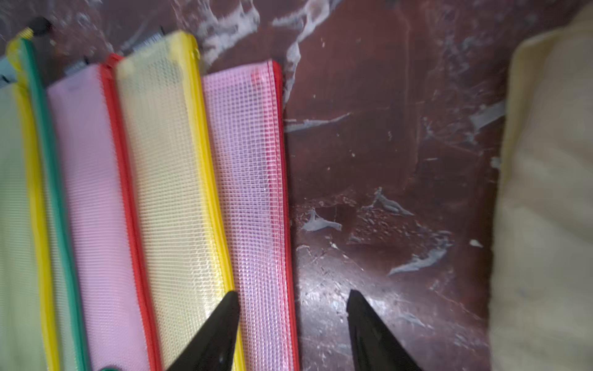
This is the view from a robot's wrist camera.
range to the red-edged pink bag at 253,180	145 mm
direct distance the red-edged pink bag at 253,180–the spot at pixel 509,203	136 mm
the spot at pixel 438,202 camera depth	115 mm
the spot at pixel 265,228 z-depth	146 mm
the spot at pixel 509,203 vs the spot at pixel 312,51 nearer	the spot at pixel 509,203
